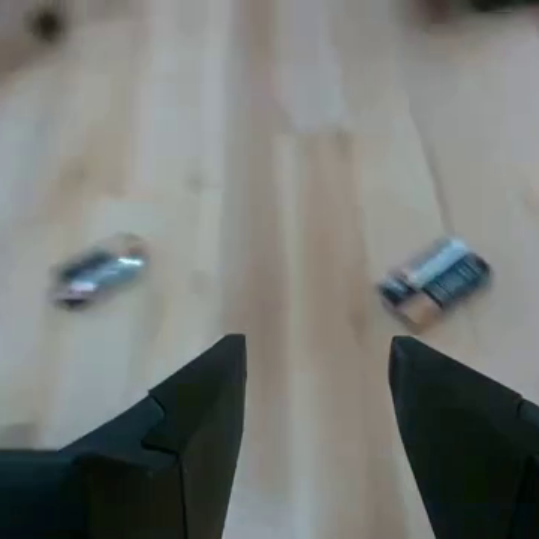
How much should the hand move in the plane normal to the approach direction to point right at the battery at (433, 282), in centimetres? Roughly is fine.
6 to the right, 3 down

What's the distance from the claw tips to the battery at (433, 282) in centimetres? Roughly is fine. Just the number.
14

